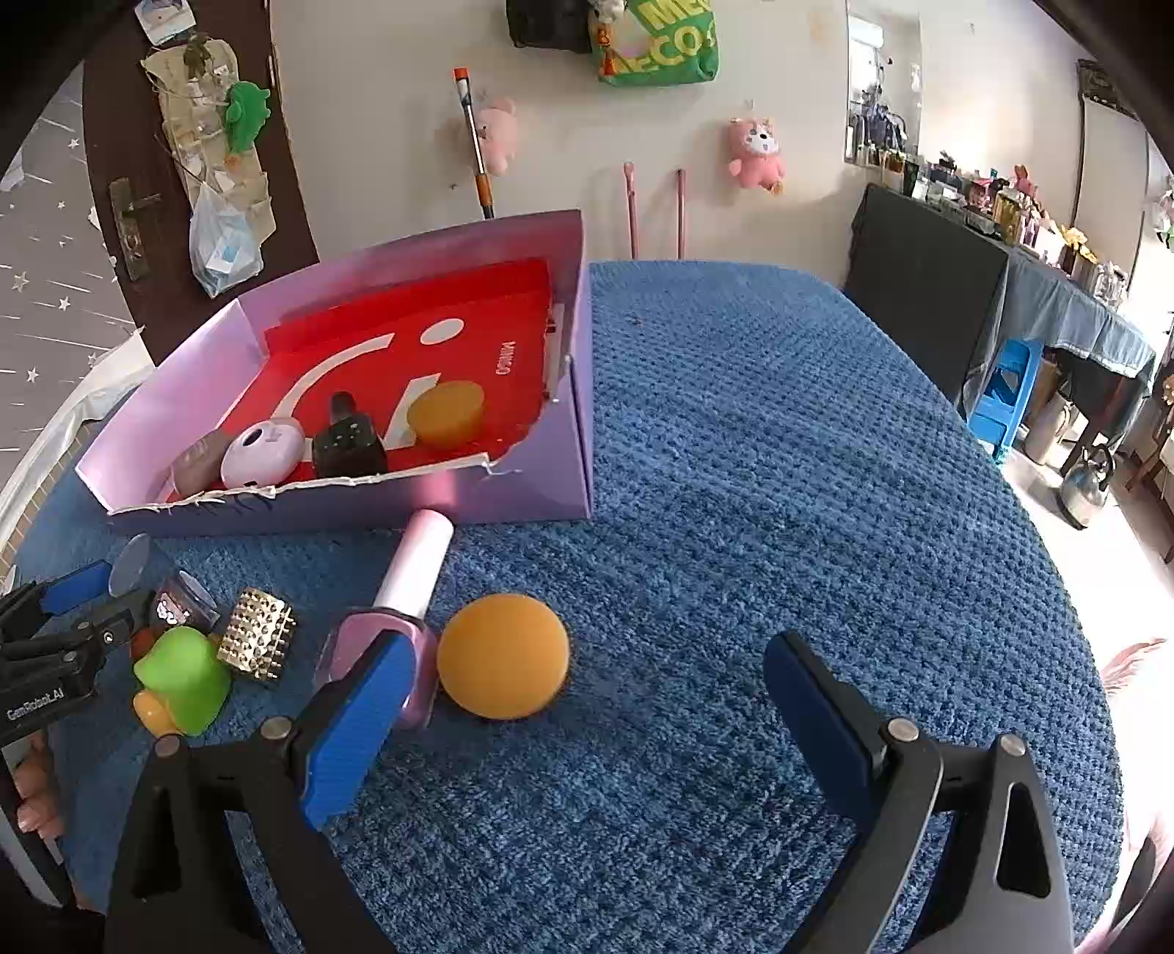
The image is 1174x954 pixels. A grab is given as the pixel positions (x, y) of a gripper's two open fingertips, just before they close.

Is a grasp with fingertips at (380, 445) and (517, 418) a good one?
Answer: No

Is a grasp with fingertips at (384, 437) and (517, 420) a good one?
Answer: No

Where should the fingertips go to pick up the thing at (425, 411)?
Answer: [[400, 443], [505, 426]]

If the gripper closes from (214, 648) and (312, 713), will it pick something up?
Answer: No

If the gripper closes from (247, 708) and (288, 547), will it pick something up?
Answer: No

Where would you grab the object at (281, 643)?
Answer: [[255, 739], [291, 568]]

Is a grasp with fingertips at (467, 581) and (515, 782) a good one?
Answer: Yes

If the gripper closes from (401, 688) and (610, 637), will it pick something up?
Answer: No

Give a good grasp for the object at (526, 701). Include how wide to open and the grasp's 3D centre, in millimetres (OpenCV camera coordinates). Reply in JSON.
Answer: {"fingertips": [[448, 754], [559, 584]], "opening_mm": 64, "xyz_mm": [-24, 47, 127]}

